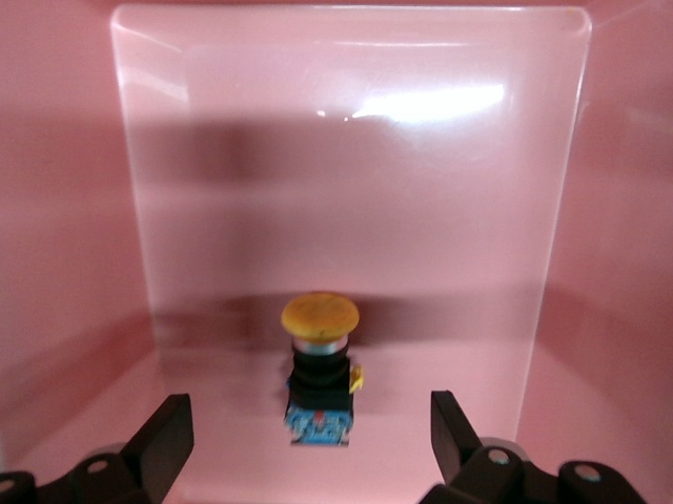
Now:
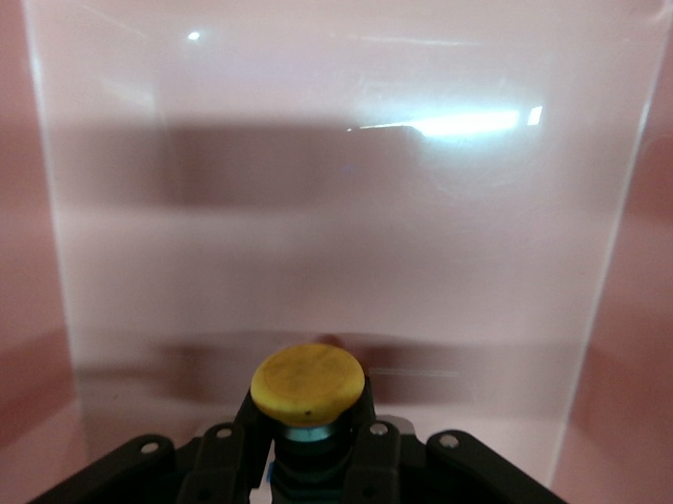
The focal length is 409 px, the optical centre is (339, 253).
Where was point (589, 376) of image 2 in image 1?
[550, 301]
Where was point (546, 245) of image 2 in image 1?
[513, 204]
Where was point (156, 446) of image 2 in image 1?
on the gripper
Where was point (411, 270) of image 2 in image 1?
[413, 229]
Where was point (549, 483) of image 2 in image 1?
[526, 389]
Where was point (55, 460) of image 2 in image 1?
[141, 396]
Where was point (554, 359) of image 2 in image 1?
[525, 292]
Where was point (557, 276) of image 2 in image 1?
[523, 227]
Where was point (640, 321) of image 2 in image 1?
[581, 254]
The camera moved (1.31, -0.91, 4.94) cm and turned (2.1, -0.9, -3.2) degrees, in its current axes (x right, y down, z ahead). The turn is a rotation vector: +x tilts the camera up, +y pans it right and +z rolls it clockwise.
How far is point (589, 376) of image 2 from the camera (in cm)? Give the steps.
Match in image 1: (550, 301)
Lens distortion: small
Corrected for the turn = (550, 301) rotated by (-2.1, 0.9, 3.2) degrees = (556, 329)
Shift in y = 329 − 376 = -47 px
Pixels from centre = 329 − 253 = 76 px
Depth = (focal length × move down − pixels from centre × move ahead) ÷ shift = (409 × (-0.91) − 76 × 4.94) ÷ (-47) = (-372.19 − 375.44) ÷ (-47) = -747.63 ÷ (-47) = 15.9 cm
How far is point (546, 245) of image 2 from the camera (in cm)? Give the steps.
Match in image 1: (513, 204)
Lens distortion: small
Corrected for the turn = (513, 204) rotated by (-2.1, 0.9, 3.2) degrees = (522, 229)
Shift in x = 522 − 546 = -24 px
Pixels from centre = 522 − 339 = 183 px
Depth = (focal length × move right − pixels from centre × move ahead) ÷ shift = (409 × 1.31 − 183 × 4.94) ÷ (-24) = (535.79 − 904.02) ÷ (-24) = -368.23 ÷ (-24) = 15.3 cm
